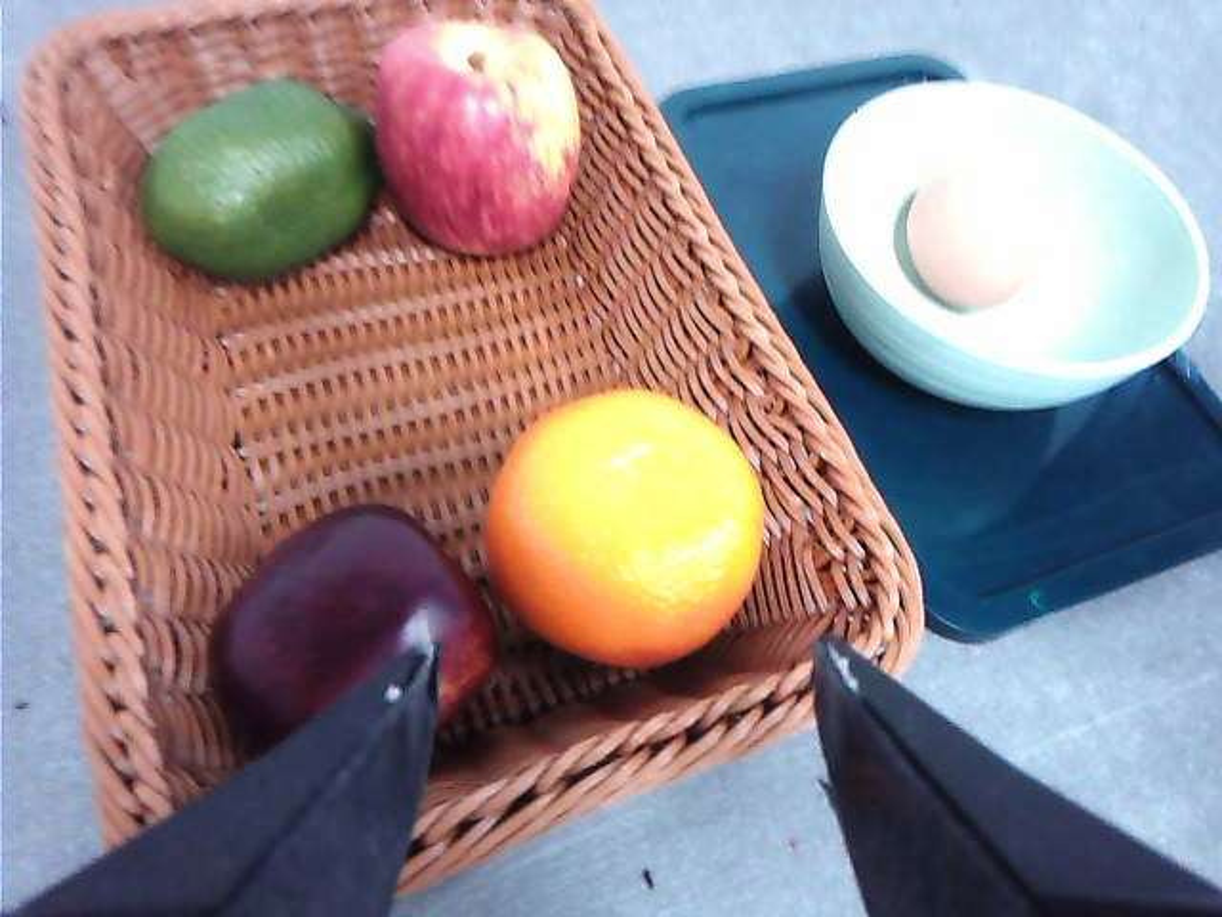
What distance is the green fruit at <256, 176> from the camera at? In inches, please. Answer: About 10.8 in
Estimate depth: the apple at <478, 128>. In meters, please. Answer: About 0.276 m
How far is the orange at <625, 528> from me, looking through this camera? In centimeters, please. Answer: About 21.6 cm
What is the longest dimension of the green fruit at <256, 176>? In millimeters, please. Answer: About 79 mm
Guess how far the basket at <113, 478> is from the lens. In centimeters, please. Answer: About 21.4 cm
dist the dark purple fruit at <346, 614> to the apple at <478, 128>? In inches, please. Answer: About 6.3 in
